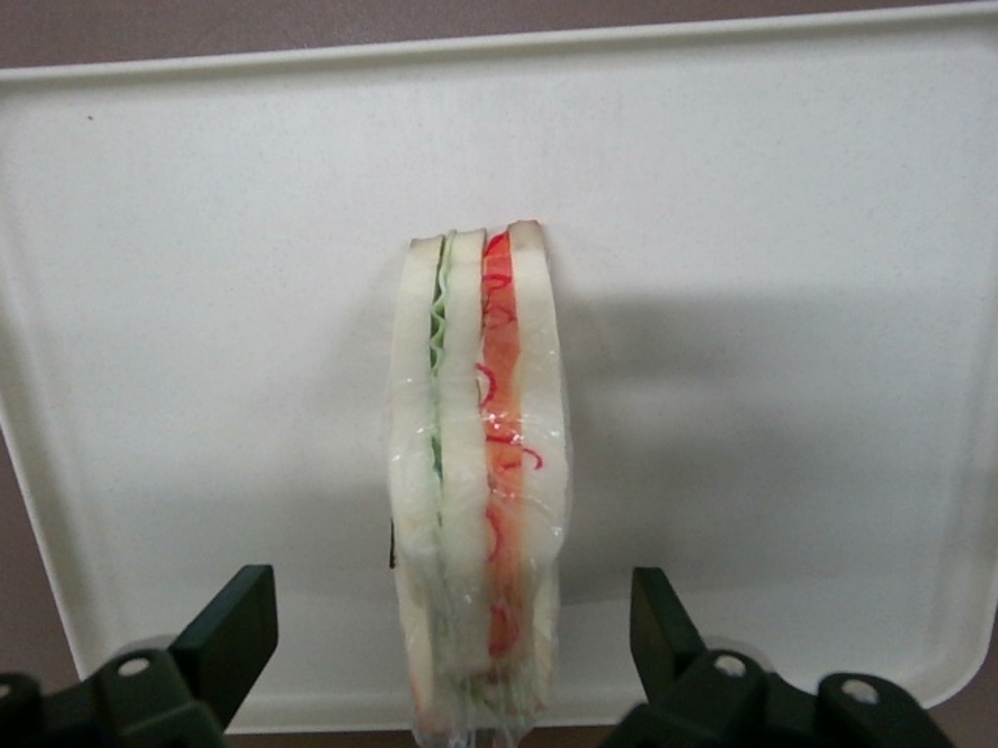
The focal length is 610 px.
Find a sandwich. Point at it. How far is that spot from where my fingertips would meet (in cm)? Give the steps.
Where the fingertips would meet: pixel (458, 575), depth ≈ 16.3 cm
Sandwich: pixel (482, 485), depth ≈ 16.0 cm
Ahead = object depth - fingertip depth = 16.0 - 16.3 = -0.3 cm
Right of the fingertips ≈ 0.7 cm
Down from the fingertips ≈ -2.5 cm
Total distance = sqrt(ahead^2 + right^2 + down^2) = sqrt((-0.3)^2 + 0.7^2 + (-2.5)^2) = 2.6 cm
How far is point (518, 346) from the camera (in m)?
0.181
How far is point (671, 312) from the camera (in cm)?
21.8
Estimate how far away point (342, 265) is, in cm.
21.6
